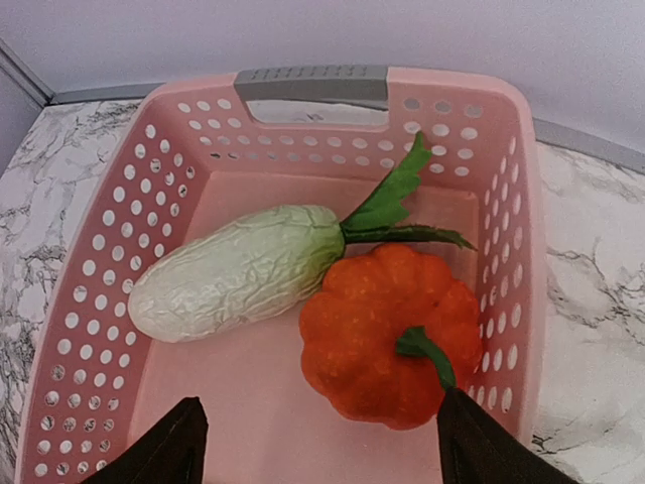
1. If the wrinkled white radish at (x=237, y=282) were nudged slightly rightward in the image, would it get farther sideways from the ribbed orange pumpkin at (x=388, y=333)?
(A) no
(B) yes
(A) no
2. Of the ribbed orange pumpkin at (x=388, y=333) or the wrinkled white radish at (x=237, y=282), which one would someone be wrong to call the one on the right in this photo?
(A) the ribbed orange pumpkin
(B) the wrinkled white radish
(B) the wrinkled white radish
